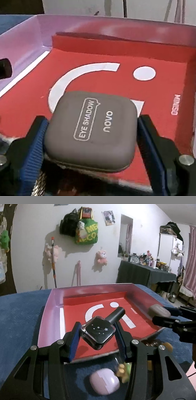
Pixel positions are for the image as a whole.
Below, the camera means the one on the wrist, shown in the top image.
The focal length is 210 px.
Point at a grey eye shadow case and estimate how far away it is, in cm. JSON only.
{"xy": [92, 130], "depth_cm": 10.1}
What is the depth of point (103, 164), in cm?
9.2
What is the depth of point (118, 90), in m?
0.28
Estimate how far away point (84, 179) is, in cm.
15.7
